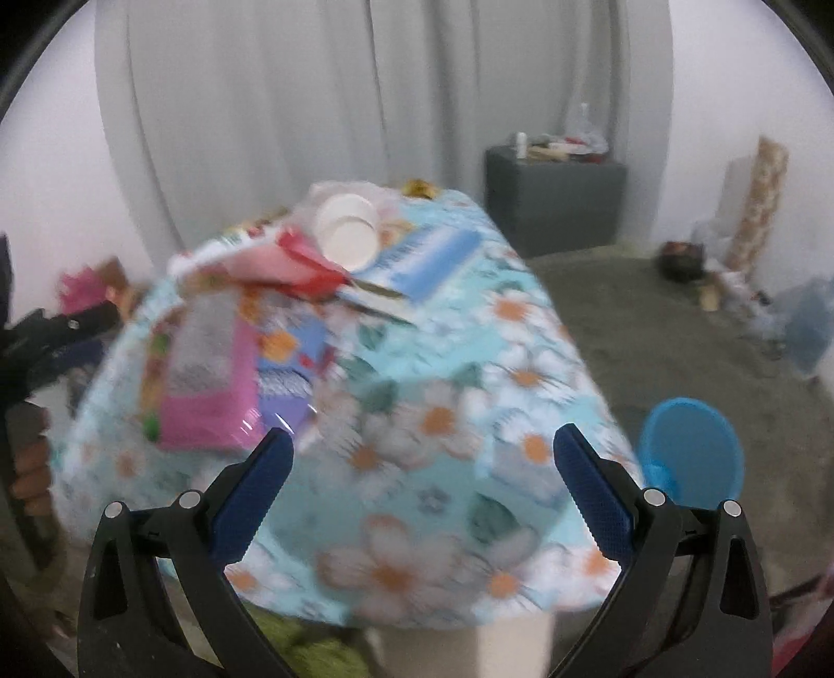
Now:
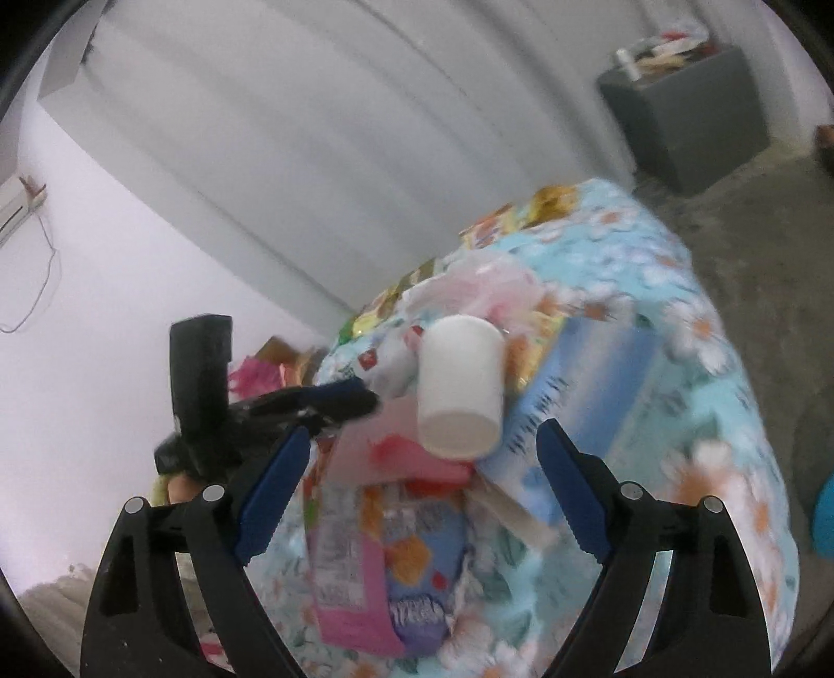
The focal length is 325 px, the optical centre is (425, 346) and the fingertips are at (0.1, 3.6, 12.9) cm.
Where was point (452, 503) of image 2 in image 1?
[316, 314]
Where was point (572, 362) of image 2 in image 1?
[424, 238]
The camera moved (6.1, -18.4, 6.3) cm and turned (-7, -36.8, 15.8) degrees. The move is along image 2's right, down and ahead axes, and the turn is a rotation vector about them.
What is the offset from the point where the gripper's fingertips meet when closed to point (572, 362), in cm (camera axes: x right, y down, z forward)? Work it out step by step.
Same point in image 1: (424, 238)
Lens distortion: small
With the camera's turn undone = (424, 238) rotated by (7, 36.8, -15.8) degrees = (621, 134)
Shift in y = 134 − 362 = -228 px
Pixels from centre = 134 − 346 = -212 px
Depth = (focal length × move down − pixels from centre × move ahead) ÷ shift = (325 × (-18.4) − (-212) × 6.3) ÷ (-228) = (-5980 − (-1335.6)) ÷ (-228) = -4644.4 ÷ (-228) = 20.4 cm
Right of the camera ≈ 9.9 cm
Down from the camera ≈ 1.1 cm
Offset = (right, down, depth) − fingertips = (9.9, 1.1, 20.4) − (0.1, 3.6, 12.9) = (9.8, -2.5, 7.5) cm
Between the fingers? no
